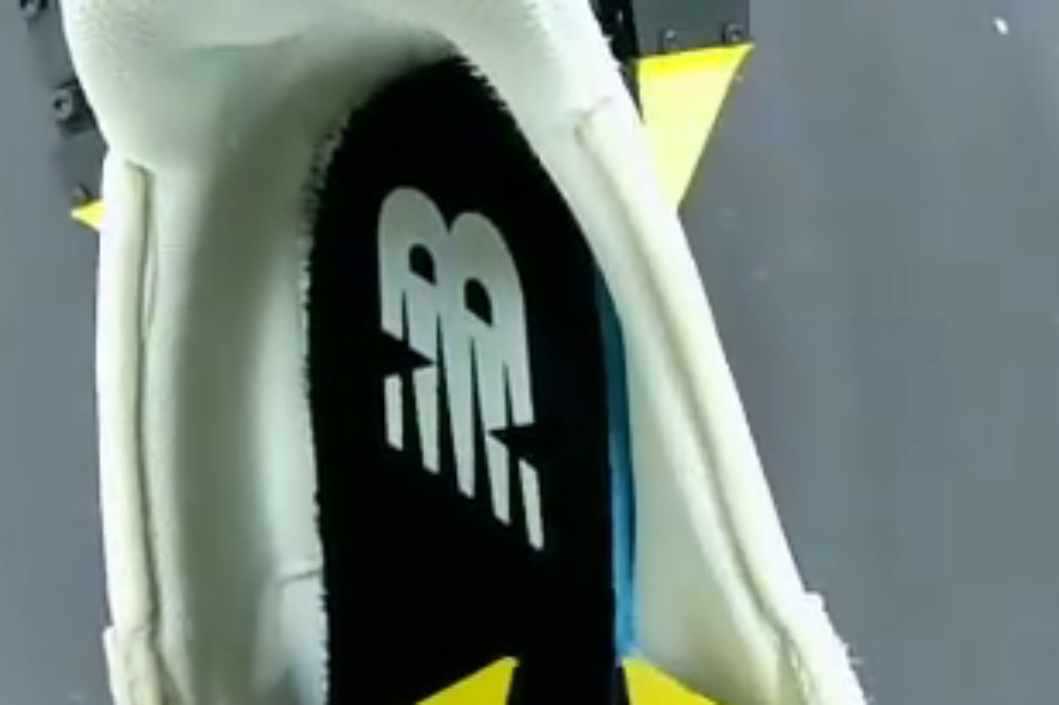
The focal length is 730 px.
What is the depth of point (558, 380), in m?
0.12
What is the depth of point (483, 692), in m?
0.10
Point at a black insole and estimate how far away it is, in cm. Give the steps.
Location: (455, 342)
Opposite edges: (310, 401), (602, 382)
Size in pixels = sqrt((602 - 310)**2 + (401 - 382)**2) = 293 px
Real size ~ 4.9 cm
Depth = focal length * real size / size in pixels = 730 * 4.9 / 293 = 12.2 cm
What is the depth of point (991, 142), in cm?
16.6
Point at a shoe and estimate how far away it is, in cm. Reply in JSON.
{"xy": [410, 455], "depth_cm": 11.9}
